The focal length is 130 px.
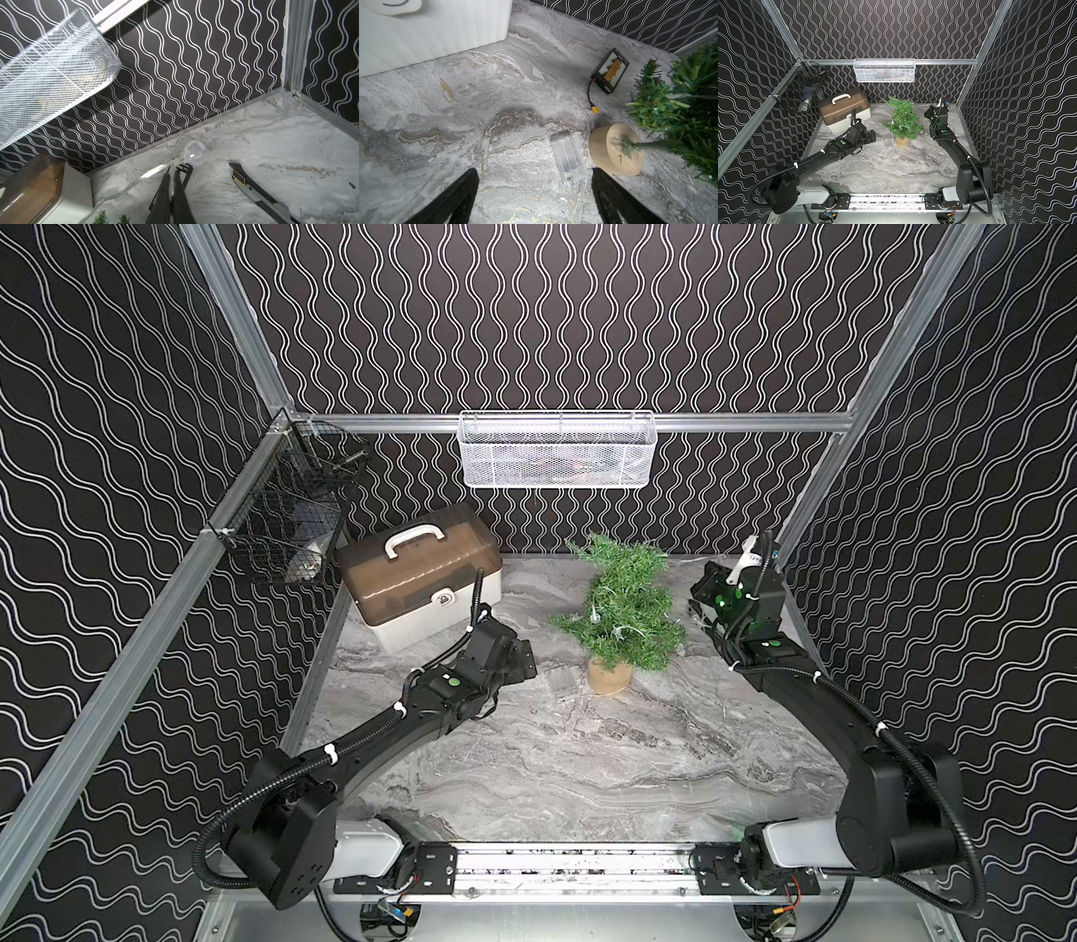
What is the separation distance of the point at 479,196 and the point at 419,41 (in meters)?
0.239

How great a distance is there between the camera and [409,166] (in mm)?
183

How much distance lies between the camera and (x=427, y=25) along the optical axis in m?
0.172

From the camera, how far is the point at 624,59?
1.274ft

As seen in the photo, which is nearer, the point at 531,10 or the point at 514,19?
the point at 514,19

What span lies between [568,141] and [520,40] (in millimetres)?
251

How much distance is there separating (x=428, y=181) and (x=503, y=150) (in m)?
0.110

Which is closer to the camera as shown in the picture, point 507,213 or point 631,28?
point 507,213

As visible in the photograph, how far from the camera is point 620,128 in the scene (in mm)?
259

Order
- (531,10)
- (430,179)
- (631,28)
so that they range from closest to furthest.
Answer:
(430,179) → (531,10) → (631,28)

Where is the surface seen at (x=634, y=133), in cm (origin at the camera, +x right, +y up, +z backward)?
(21.0, -5.6, -26.6)

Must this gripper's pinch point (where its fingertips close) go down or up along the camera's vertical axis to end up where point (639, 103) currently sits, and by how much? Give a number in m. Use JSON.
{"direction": "up", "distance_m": 0.053}

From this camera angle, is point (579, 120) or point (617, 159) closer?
point (617, 159)

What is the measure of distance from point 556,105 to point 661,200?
1.066ft

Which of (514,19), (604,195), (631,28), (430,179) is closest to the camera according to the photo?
(604,195)

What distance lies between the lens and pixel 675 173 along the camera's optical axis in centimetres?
33.4

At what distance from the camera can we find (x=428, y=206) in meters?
0.063

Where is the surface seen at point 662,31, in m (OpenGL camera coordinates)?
(0.507, 0.274, -0.497)

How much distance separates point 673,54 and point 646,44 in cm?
17.7

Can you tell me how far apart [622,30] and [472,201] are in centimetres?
65.4

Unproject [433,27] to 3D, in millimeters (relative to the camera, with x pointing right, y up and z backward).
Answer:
(-147, 105, -179)

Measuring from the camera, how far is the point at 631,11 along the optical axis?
431mm

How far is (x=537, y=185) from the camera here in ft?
0.740

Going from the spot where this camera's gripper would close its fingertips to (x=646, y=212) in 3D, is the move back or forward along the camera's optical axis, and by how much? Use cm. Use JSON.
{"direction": "back", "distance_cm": 3.8}

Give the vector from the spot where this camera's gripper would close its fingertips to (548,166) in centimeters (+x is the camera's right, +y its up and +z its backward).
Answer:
(2.5, -6.0, -14.7)

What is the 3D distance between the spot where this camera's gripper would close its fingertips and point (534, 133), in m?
0.158

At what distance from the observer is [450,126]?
0.699ft
